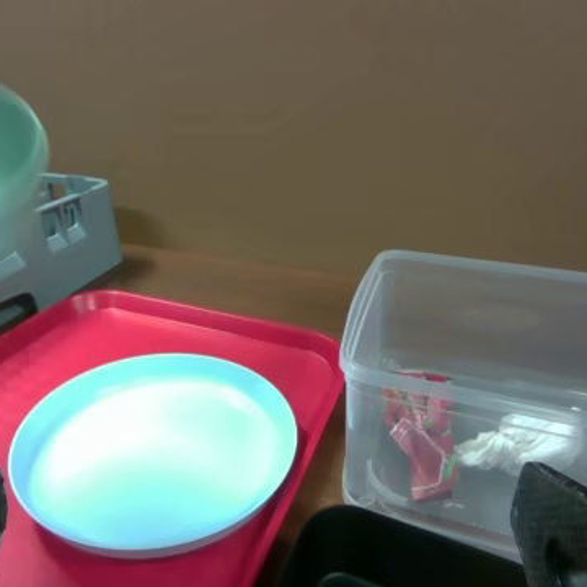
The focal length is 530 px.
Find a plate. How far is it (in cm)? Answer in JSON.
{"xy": [154, 447], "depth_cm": 36.1}
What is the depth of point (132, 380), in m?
0.419
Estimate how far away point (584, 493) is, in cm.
7.8
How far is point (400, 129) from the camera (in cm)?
54.7
